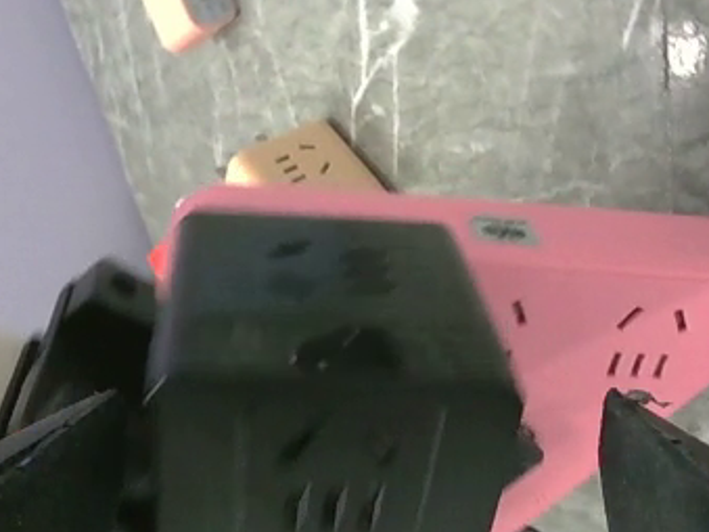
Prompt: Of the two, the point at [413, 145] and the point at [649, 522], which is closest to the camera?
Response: In this photo, of the point at [413, 145] and the point at [649, 522], the one closer to the camera is the point at [649, 522].

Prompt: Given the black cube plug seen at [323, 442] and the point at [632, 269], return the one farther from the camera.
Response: In this photo, of the black cube plug seen at [323, 442] and the point at [632, 269], the more distant one is the point at [632, 269].

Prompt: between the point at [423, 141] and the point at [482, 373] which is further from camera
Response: Comparing how far the point at [423, 141] and the point at [482, 373] are from the camera, the farther is the point at [423, 141].

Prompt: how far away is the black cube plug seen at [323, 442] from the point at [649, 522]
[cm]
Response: The distance of the point at [649, 522] from the black cube plug seen at [323, 442] is about 5.0 cm.

